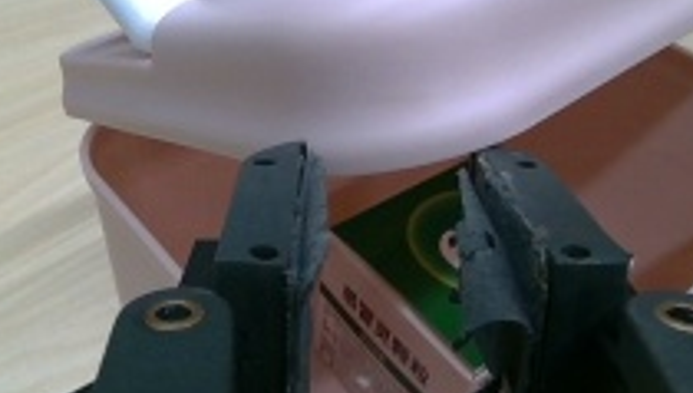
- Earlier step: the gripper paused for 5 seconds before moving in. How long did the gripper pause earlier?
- It paused for 5 seconds.
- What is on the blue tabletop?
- The tabletop is not blue; it is a light wood colour, and a pink container sits on it.
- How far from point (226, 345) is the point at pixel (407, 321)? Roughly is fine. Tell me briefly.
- It comes to 183 millimeters.
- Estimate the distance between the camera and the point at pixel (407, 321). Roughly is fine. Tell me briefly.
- Depth: 242 millimeters.
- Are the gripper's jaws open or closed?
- Open
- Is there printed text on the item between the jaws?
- Yes, there is dark printed text on its pink side.
